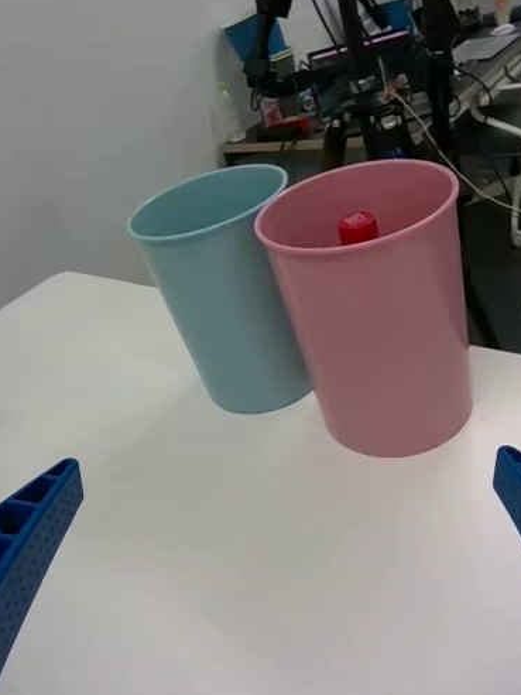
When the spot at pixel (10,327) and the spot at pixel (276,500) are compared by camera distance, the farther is the spot at pixel (10,327).
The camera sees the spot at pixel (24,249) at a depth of 156.6 cm.
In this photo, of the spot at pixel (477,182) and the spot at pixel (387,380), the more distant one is the spot at pixel (477,182).
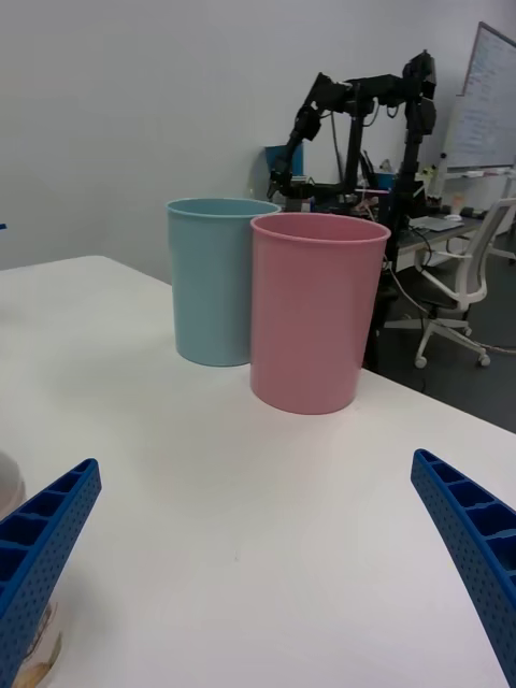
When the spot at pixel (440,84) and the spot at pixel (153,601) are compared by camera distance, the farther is the spot at pixel (440,84).
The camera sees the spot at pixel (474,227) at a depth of 237.5 cm.
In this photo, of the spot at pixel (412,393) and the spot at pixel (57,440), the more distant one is the spot at pixel (412,393).
